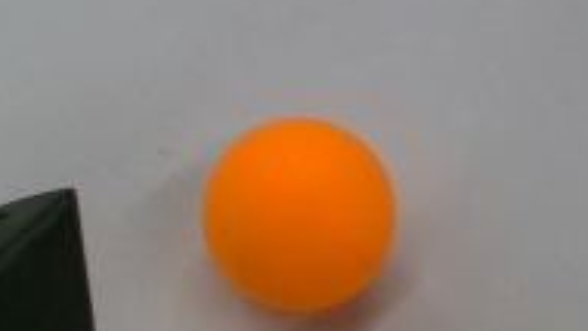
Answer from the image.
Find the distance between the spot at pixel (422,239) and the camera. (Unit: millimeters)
162 millimeters.
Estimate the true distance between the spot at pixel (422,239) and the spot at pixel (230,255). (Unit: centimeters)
5.3 centimeters.
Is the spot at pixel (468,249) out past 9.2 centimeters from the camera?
Yes.
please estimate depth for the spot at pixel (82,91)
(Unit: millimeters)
181 millimeters.
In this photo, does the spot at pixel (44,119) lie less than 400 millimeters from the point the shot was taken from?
Yes.
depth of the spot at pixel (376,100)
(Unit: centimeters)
18.6 centimeters.
